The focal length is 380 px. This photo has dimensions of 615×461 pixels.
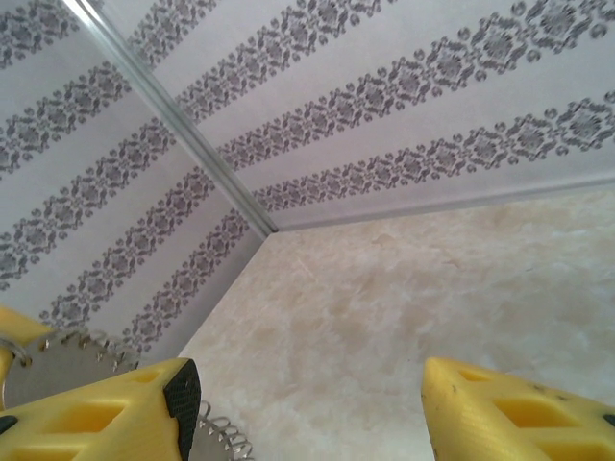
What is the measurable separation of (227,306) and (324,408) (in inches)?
15.36

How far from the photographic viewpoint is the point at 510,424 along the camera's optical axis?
0.200 ft

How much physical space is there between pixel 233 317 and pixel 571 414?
2.368 feet

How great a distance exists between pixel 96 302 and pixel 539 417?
0.79 metres

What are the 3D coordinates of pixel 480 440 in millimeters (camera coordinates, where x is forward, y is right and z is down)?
(64, 30, 35)

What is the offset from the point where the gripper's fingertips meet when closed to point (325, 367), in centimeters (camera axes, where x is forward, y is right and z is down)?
(41.5, 2.3, 14.4)

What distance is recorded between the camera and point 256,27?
58.8 centimetres

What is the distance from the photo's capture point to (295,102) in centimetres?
65.9

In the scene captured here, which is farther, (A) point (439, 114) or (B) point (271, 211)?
(B) point (271, 211)

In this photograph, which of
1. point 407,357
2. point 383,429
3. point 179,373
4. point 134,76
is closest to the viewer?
point 179,373

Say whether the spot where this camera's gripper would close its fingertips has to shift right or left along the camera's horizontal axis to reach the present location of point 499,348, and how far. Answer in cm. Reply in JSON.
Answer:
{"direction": "right", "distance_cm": 19.7}

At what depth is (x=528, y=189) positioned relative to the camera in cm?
53.2

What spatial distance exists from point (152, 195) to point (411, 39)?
588 millimetres

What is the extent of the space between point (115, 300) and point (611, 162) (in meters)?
0.83

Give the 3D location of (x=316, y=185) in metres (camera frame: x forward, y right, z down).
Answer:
(0.790, 0.019, -0.102)

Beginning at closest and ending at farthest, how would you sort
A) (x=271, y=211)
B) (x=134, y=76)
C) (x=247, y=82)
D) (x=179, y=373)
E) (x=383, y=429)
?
(x=179, y=373), (x=383, y=429), (x=247, y=82), (x=134, y=76), (x=271, y=211)

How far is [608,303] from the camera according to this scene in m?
0.36

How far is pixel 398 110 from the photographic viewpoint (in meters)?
0.57

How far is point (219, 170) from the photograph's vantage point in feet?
2.94

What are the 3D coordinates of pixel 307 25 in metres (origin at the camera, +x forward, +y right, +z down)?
(0.544, -0.001, -0.303)

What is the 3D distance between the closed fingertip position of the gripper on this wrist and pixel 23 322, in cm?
14.5

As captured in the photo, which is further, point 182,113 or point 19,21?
point 182,113

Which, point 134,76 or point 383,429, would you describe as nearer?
point 383,429

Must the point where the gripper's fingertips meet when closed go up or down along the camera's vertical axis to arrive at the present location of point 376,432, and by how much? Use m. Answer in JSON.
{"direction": "down", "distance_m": 0.174}

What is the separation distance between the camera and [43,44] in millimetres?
684

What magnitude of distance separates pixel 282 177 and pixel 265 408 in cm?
47.8

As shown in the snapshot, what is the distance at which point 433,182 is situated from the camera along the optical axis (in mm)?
629
